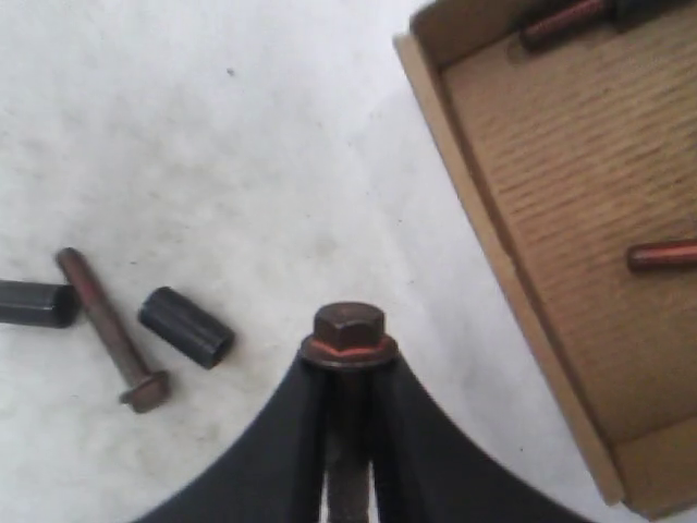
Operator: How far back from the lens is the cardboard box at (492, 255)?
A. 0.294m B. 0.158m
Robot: B
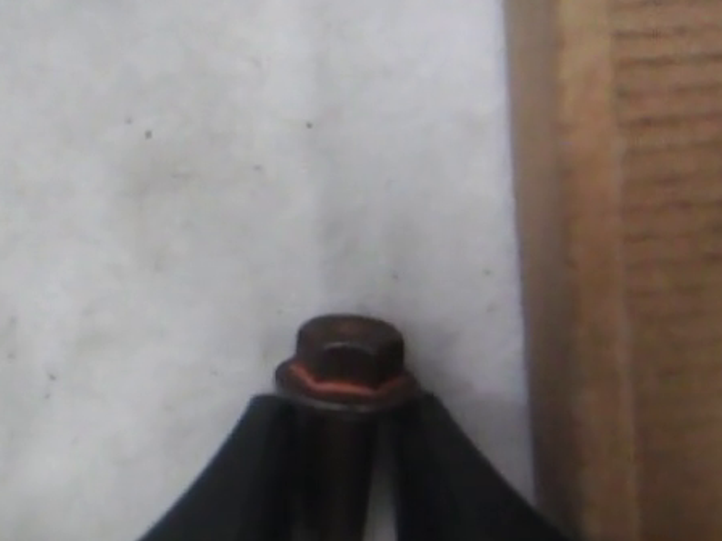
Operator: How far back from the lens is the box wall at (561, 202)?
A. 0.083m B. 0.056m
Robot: A
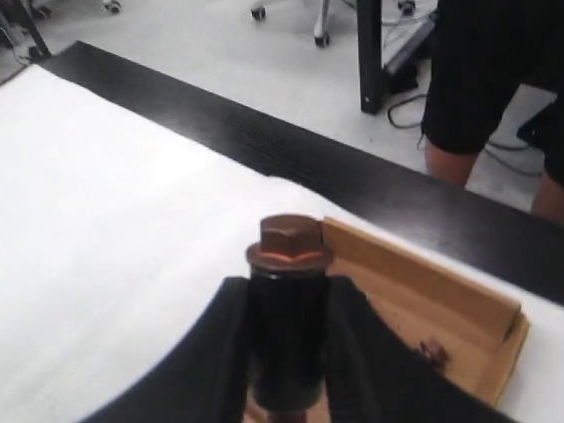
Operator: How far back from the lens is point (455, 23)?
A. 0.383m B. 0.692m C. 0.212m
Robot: B
